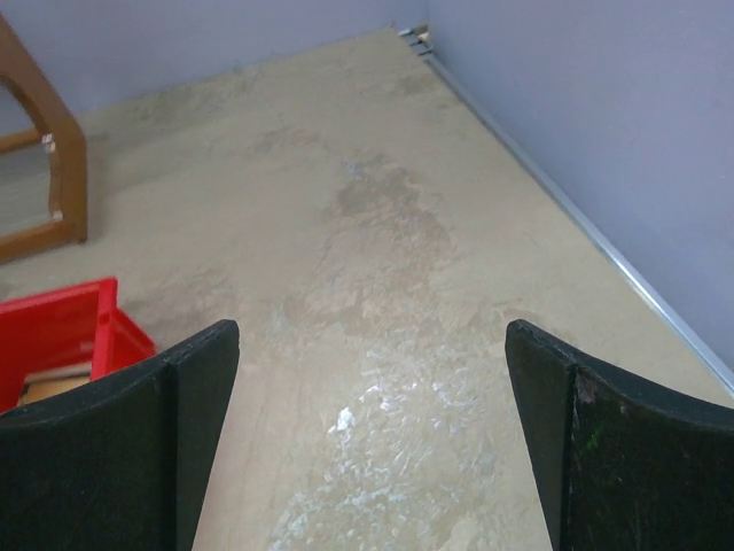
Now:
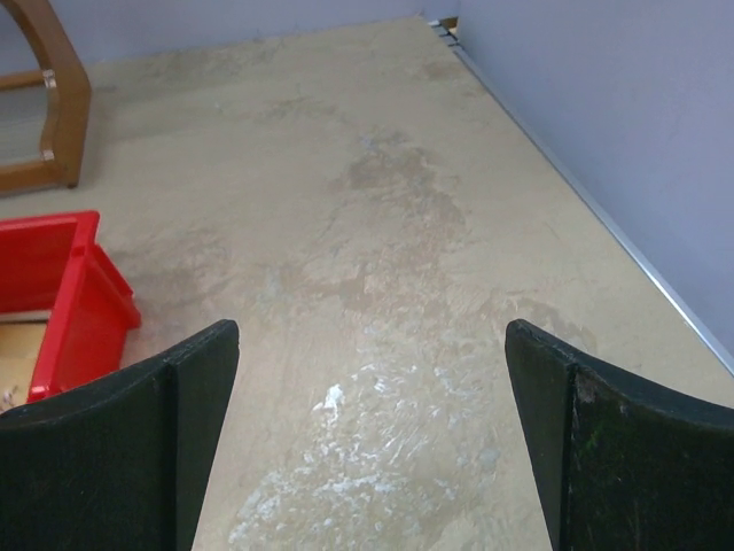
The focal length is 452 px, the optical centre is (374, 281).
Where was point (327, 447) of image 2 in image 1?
[343, 465]
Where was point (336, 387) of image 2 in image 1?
[346, 410]
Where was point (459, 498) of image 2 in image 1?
[463, 500]
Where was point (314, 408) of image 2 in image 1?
[329, 431]
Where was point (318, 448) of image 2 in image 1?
[335, 467]
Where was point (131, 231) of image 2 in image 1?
[143, 279]
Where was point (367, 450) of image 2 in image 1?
[379, 465]
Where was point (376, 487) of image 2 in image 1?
[390, 497]
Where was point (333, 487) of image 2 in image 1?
[352, 501]
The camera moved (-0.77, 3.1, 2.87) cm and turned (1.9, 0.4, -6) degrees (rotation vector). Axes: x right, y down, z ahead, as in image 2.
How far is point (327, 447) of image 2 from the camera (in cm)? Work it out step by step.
In image 1: (343, 465)
Lens distortion: small
Corrected for the turn = (343, 465) rotated by (-1.9, -0.4, 6) degrees = (319, 478)
Parallax in y = 478 - 447 = 31 px
Pixels from centre = 478 - 281 = 197 px
Depth = (focal length * move down - pixels from centre * move ahead) / parallax = (452 * 3.1 - 197 * 2.87) / 31 = (1401.2 - 565.39) / 31 = 835.81 / 31 = 27.0 cm
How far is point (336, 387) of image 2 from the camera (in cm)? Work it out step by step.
In image 1: (346, 410)
Lens distortion: small
Corrected for the turn = (346, 410) rotated by (-1.9, -0.4, 6) degrees = (328, 423)
Parallax in y = 423 - 387 = 36 px
Pixels from centre = 423 - 281 = 142 px
Depth = (focal length * move down - pixels from centre * move ahead) / parallax = (452 * 3.1 - 142 * 2.87) / 36 = (1401.2 - 407.54) / 36 = 993.66 / 36 = 27.6 cm
